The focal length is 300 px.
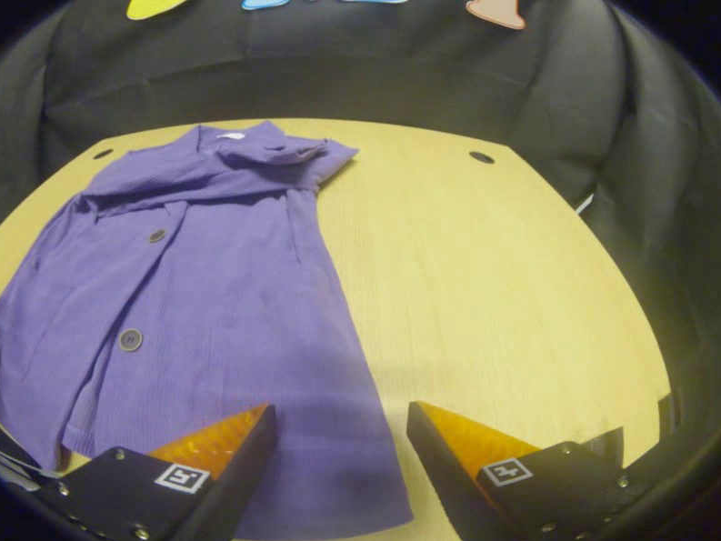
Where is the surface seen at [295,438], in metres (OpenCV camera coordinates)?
(-0.035, 0.109, 0.138)

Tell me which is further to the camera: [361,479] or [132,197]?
[132,197]

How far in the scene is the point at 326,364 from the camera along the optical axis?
172mm

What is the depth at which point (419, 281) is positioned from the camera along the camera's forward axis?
252mm

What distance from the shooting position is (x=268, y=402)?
0.500 feet

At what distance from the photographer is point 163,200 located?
10.62 inches

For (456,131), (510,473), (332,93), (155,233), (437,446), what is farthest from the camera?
(456,131)

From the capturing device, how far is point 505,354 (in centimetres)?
20.7

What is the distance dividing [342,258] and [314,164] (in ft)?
0.481

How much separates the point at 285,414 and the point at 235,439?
5.6 centimetres

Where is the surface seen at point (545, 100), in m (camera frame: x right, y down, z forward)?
(0.454, -0.461, 0.474)

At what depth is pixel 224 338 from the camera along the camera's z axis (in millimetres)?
181

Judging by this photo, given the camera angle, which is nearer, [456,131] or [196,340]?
[196,340]

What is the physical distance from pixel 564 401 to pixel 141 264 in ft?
1.297

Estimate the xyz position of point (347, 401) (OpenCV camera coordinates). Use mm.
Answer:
(-6, 88, 156)

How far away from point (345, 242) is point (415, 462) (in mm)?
219

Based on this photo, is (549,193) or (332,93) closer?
(549,193)

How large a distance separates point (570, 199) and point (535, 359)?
0.668m

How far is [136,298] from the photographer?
189 mm

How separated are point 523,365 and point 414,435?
12.7 cm

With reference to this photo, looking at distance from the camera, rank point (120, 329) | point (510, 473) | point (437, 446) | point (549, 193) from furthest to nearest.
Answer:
1. point (549, 193)
2. point (120, 329)
3. point (437, 446)
4. point (510, 473)

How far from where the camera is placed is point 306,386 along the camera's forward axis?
6.33 inches

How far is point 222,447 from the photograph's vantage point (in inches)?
3.38
